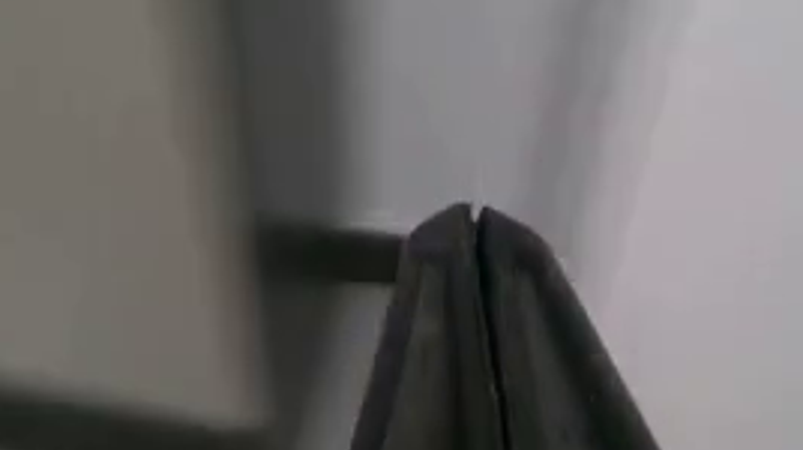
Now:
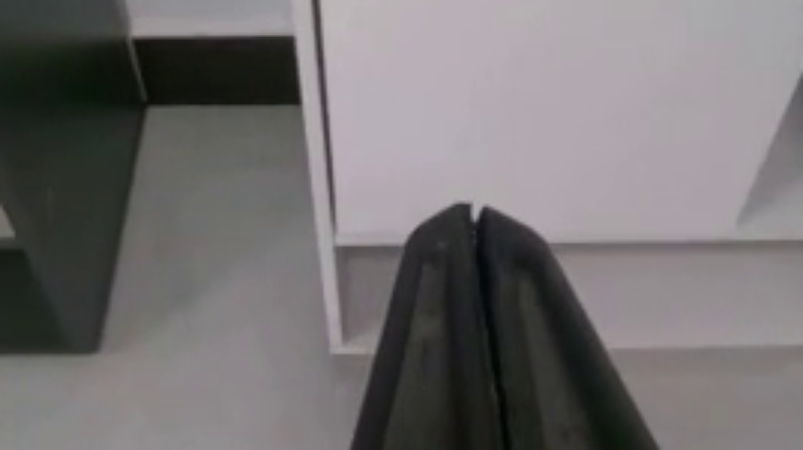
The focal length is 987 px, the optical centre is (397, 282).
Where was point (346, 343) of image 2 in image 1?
out of view
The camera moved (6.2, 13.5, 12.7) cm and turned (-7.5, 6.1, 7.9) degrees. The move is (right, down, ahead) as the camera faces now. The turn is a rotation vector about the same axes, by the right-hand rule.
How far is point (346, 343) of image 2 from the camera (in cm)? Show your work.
Same point in image 1: out of view, so can't triangulate
Depth ≈ 64.0 cm
